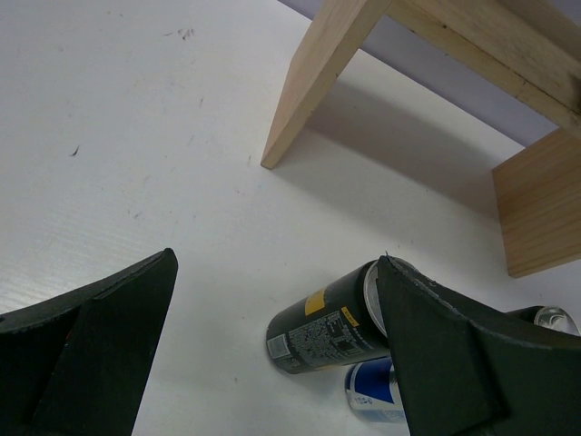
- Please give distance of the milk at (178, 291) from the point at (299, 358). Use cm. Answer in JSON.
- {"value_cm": null}
